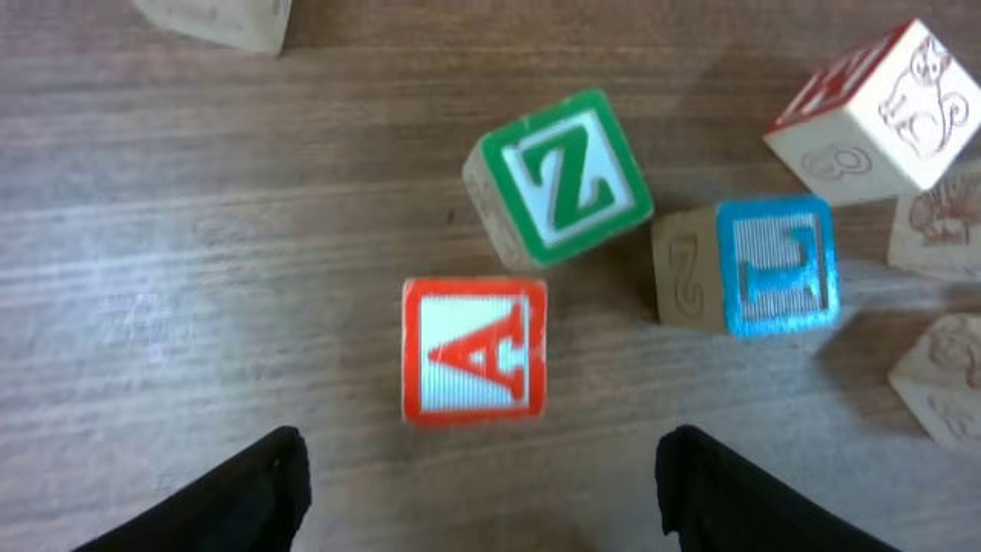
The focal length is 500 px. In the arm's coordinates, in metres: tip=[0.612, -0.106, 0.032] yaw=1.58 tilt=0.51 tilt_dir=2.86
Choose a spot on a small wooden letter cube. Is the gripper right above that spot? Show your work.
Small wooden letter cube: at (242, 23)
Where the gripper would land: (481, 440)
Offset right in the picture: about -0.054 m
Offset up in the picture: about 0.092 m
Picture right, in the arm's axes = (cos(yaw), sin(yaw)) = (cos(1.58), sin(1.58)) = (-0.009, 1.000)
Picture up, in the arm's axes = (-sin(yaw), cos(yaw)) = (-1.000, -0.009)
Move = offset right * picture right + offset up * picture up = -0.054 * (-0.009, 1.000) + 0.092 * (-1.000, -0.009) = (-0.092, -0.055) m
New position = tip + move = (0.612, -0.106) + (-0.092, -0.055) = (0.520, -0.161) m
Length of the move = sqrt((-0.092)^2 + (-0.055)^2) = 0.107 m
Lined up (within 0.02 m)? 0.107 >= 0.02, so no
